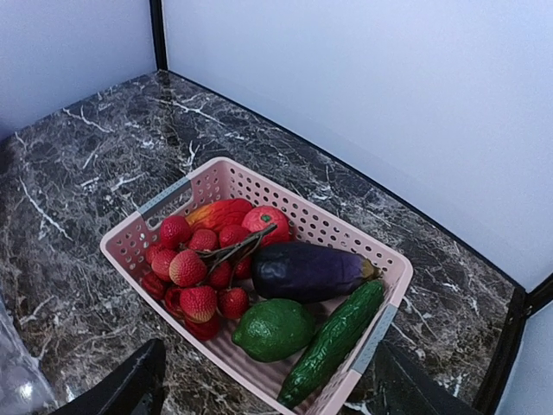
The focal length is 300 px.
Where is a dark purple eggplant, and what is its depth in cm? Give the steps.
Pixel: (304, 272)
Edges: (252, 265), (363, 281)
Apparent size = sqrt((363 - 252)^2 + (281 - 265)^2) = 112 px
True size ≈ 12.4 cm
Distance from the camera = focal length * true size / apparent size = 300 * 12.4 / 112 = 33.2 cm
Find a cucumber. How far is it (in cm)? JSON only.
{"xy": [340, 332], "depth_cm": 27.5}
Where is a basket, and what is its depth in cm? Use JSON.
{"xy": [221, 179], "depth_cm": 42.1}
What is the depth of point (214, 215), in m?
0.38
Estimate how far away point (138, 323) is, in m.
0.32
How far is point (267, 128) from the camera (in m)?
0.62
